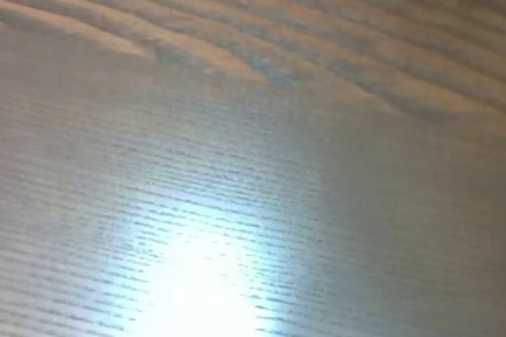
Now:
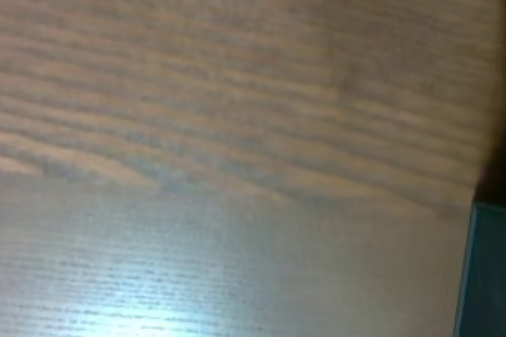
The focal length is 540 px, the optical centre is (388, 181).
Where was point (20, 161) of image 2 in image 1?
[134, 42]
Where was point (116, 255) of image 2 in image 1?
[219, 147]
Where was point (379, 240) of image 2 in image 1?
[483, 161]
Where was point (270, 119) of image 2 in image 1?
[384, 21]
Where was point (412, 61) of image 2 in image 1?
out of view
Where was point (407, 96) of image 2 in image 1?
out of view
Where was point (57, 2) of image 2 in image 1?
out of view
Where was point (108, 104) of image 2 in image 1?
out of view
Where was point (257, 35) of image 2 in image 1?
out of view
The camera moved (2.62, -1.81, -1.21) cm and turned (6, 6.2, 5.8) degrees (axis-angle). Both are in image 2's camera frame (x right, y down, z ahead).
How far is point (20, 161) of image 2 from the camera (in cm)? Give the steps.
Match in image 1: (134, 42)
Lens distortion: small
Corrected for the turn = (134, 42) rotated by (-6, -6.2, -5.8) degrees = (54, 125)
Shift in y = 125 - 161 = -36 px
Pixels from centre = 125 - 181 = -56 px
Depth = (focal length * move down - pixels from centre * move ahead) / shift = (540 * (-1.81) - (-56) * (-1.21)) / (-36) = (-977.4 - 67.76) / (-36) = -1045.16 / (-36) = 29.0 cm
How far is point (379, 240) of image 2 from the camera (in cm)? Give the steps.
Match in image 1: (483, 161)
Lens distortion: small
Corrected for the turn = (483, 161) rotated by (-6, -6.2, -5.8) degrees = (424, 211)
Shift in x = 424 - 379 = 45 px
Pixels from centre = 424 - 388 = 36 px
Depth = (focal length * move right - pixels from centre * move ahead) / shift = (540 * 2.62 - 36 * (-1.21)) / 45 = (1414.8 - (-43.56)) / 45 = 1458.36 / 45 = 32.4 cm
